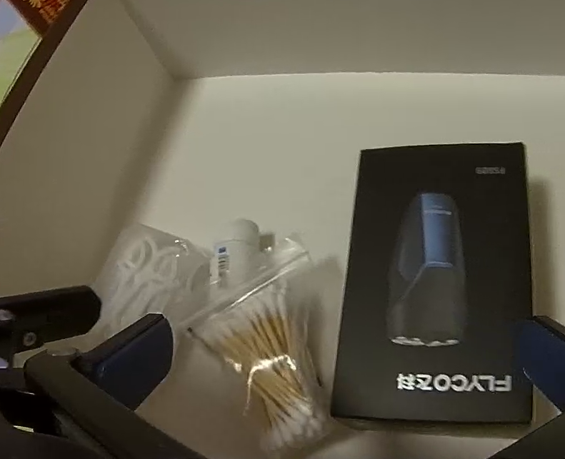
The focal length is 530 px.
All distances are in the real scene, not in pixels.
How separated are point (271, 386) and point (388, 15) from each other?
8.05 inches

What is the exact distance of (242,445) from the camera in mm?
246

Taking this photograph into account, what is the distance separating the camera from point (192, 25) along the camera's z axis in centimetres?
32.8

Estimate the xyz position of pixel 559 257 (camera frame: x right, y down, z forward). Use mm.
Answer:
(135, 15, 236)

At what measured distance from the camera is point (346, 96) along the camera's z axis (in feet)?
1.07

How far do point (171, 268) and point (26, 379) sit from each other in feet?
0.66

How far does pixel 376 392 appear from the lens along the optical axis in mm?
199

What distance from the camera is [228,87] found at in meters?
0.37

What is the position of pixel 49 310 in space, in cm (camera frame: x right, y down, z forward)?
(-7.9, 2.8, 16.7)

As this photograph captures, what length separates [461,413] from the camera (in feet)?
0.60

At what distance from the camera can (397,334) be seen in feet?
0.67

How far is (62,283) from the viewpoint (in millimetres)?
306

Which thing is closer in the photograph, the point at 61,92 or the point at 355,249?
the point at 355,249

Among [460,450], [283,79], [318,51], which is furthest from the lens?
[283,79]

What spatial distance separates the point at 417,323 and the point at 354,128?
0.480ft

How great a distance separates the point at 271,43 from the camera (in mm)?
327

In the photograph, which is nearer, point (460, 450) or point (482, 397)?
point (482, 397)

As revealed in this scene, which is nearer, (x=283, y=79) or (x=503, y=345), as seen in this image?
(x=503, y=345)

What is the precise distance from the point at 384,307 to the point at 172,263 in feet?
0.41

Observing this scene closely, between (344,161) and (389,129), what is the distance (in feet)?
0.11

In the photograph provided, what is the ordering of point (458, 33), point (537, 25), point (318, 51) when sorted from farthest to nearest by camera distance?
point (318, 51), point (458, 33), point (537, 25)

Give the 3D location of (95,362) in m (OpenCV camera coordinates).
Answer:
(-0.037, 0.027, 0.099)

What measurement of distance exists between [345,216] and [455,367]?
0.12 m
